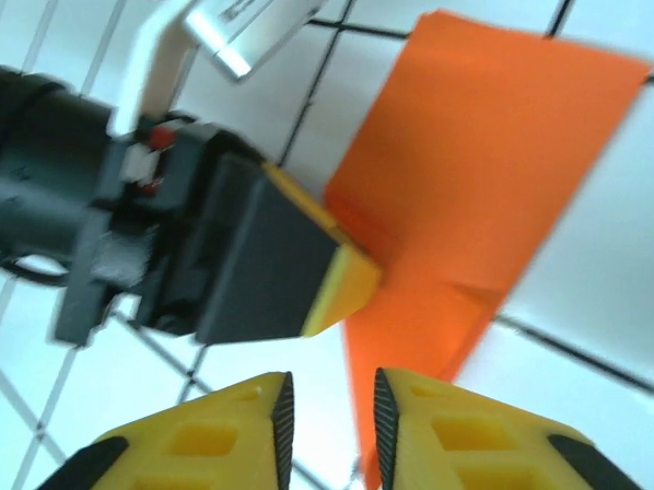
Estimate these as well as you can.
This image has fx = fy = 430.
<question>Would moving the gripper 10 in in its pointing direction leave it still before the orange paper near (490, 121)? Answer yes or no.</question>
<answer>No</answer>
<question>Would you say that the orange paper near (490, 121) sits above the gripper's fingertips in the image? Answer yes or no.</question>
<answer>Yes</answer>
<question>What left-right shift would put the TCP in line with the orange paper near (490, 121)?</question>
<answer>Right: 6.5 cm</answer>
